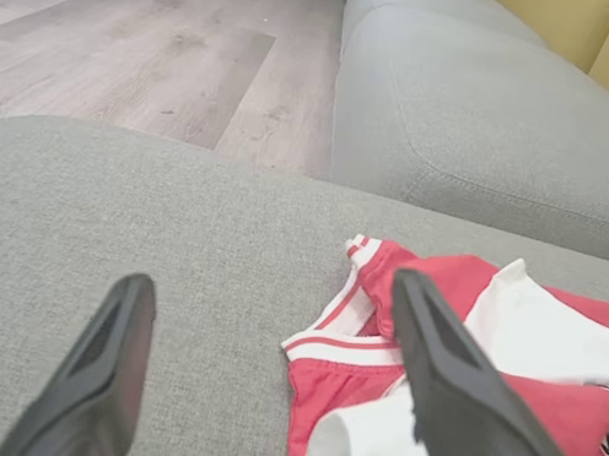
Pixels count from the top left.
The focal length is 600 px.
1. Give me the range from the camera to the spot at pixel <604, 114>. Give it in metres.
1.018 metres.
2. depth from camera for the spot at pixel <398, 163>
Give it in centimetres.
72.8 centimetres.
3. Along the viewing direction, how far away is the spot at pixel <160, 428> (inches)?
9.0 inches.
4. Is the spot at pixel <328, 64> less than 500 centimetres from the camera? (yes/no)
Yes.
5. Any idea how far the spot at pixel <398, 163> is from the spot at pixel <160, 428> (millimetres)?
549 millimetres.
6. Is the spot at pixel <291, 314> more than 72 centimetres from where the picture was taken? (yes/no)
No.
